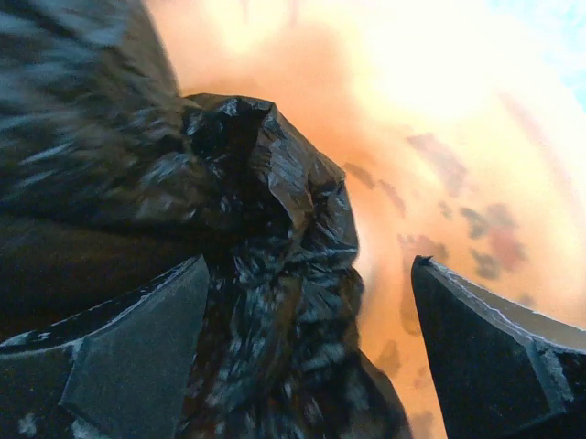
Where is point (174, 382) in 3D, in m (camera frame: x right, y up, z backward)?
(-0.034, -0.047, -0.116)

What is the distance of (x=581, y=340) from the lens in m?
0.07

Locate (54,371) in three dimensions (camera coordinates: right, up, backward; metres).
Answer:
(-0.038, -0.024, -0.064)

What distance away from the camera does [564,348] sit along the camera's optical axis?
61 mm

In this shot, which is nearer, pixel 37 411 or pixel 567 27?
pixel 37 411

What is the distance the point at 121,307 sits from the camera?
0.10 m

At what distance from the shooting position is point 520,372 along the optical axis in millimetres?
71

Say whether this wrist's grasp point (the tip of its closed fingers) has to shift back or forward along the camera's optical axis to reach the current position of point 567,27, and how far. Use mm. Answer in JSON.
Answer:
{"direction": "forward", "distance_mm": 212}

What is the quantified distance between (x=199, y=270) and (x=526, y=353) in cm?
10.3

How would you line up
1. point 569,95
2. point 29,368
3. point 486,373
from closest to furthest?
point 29,368, point 486,373, point 569,95

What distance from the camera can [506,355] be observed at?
76mm

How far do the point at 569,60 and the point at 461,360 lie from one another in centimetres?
38.8

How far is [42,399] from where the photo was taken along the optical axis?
2.44 inches

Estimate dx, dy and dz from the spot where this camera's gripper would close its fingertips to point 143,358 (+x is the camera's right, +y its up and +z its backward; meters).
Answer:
(-0.042, -0.016, 0.053)

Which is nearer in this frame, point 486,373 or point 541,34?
point 486,373

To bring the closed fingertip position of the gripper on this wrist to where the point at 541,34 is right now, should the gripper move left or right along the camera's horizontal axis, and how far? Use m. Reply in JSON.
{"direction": "right", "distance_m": 0.229}

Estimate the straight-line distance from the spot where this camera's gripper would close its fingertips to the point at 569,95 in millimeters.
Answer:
357

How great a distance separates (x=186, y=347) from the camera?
127 millimetres

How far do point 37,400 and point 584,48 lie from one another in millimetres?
476

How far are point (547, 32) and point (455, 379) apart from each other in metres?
0.39

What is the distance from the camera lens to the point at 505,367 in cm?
7.7

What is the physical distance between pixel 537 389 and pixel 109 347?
8.0cm

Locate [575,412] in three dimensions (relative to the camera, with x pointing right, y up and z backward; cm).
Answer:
(4.3, -2.9, -5.7)

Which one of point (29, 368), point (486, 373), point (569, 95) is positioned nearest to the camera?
point (29, 368)

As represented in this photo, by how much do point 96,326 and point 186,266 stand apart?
48mm

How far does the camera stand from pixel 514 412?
74mm
